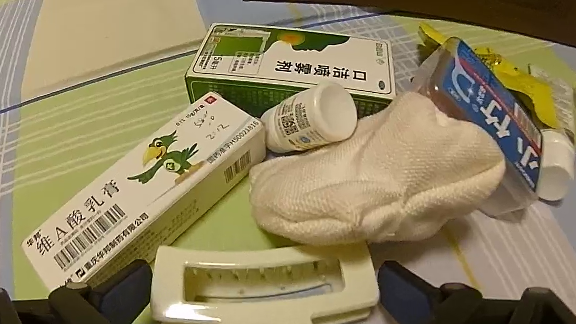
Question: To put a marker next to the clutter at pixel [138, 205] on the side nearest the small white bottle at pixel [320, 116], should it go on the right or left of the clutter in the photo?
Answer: right

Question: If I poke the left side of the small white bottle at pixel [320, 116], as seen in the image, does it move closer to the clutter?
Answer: no

